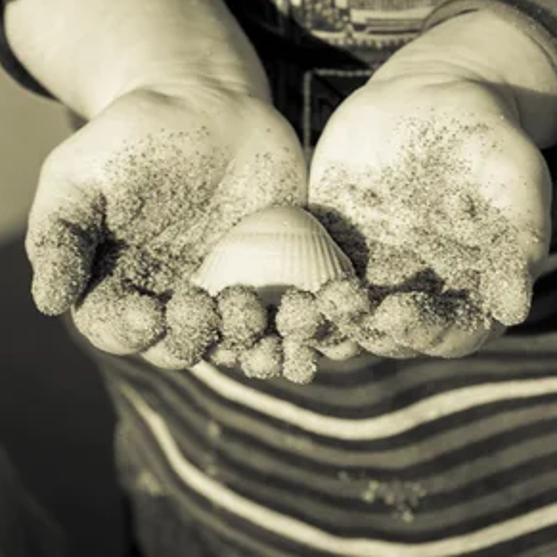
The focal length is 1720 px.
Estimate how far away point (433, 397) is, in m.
0.522
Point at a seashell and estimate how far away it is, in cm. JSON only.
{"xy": [274, 255], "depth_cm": 41.8}
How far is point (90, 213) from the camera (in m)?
0.422
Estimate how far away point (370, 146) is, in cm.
43.0
